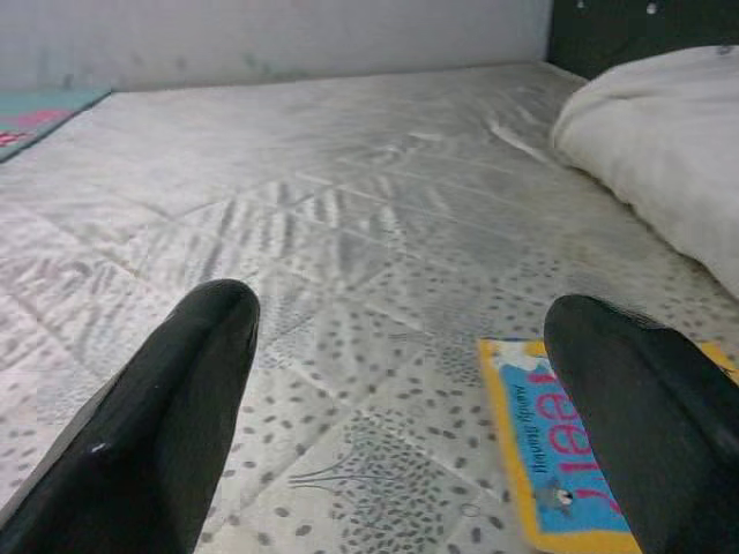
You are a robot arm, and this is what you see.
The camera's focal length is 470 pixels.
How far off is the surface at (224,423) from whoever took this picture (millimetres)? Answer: It's 84 mm away.
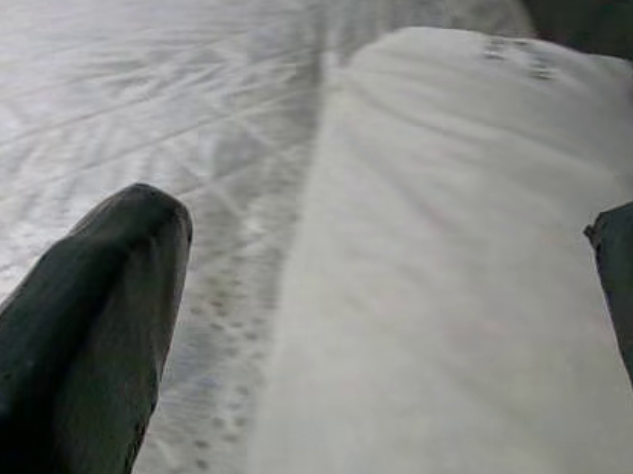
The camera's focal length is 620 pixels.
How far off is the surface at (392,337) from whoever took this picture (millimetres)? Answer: It's 356 mm away.
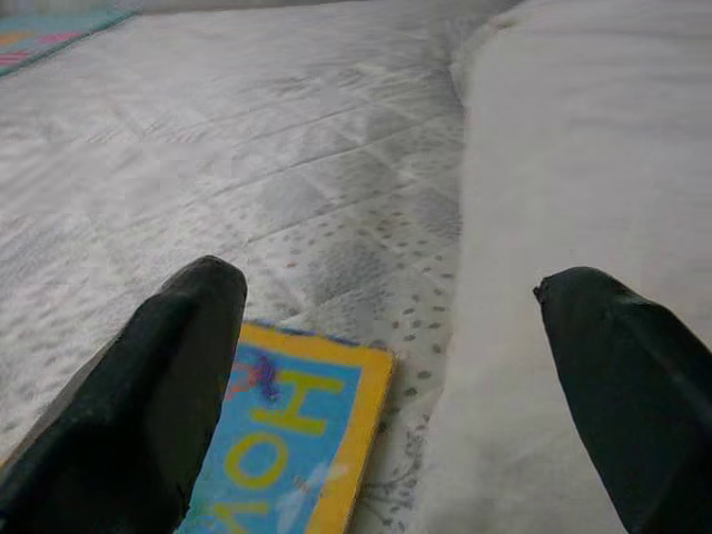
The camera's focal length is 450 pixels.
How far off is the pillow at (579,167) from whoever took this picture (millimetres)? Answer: It's 200 mm away.
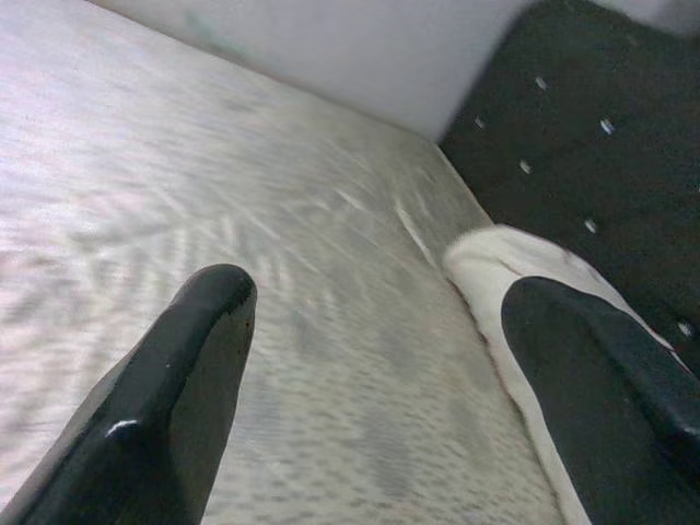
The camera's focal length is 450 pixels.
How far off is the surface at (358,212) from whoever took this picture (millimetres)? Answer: It's 923 mm away.
